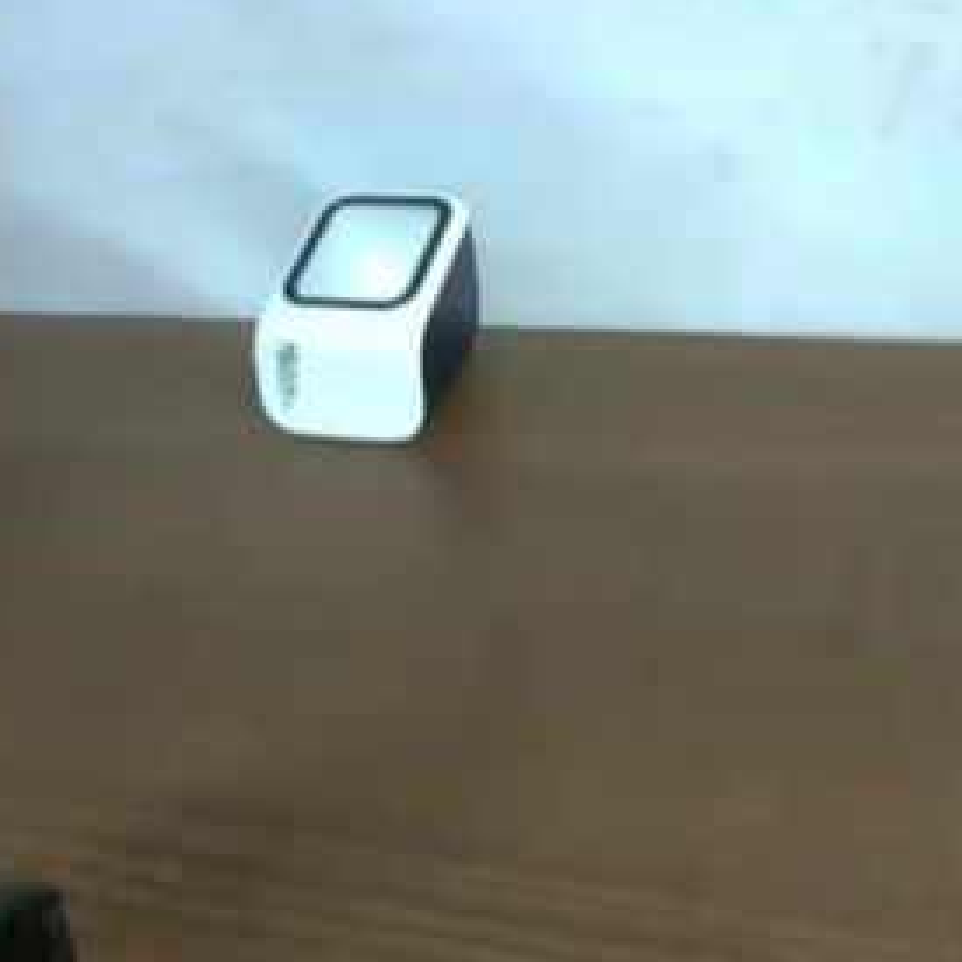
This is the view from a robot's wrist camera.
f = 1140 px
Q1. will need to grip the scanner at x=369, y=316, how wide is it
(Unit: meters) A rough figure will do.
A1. About 0.12 meters

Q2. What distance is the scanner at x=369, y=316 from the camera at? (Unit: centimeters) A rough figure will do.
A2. About 56 centimeters

